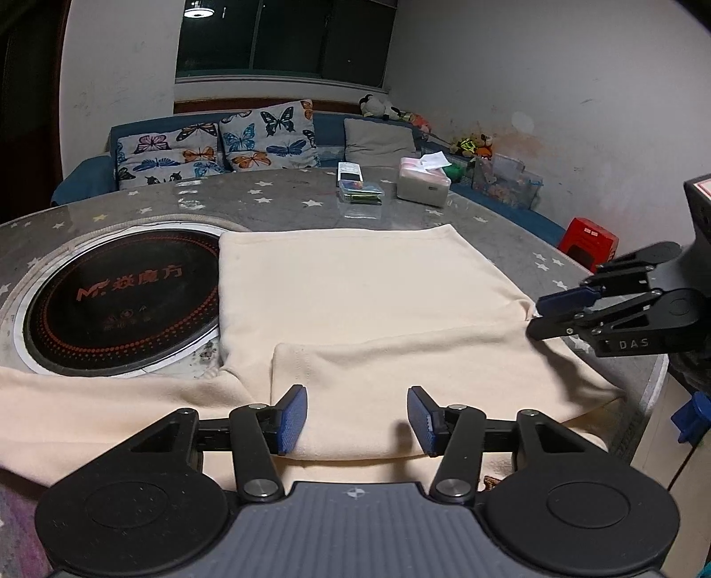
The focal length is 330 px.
So how far away from us is the point at (209, 98) in this picture?

5.8ft

What is the depth value of the point at (167, 117)?

4.8ft

Kindly provide the distance between the point at (376, 152) and the point at (332, 42).

4.7ft

nearer the camera? the point at (473, 40) or the point at (256, 514)

the point at (256, 514)

how far away is the point at (332, 42) from the camera in this shot

7.6ft

Let me know the depth of the point at (376, 152).

7.2ft

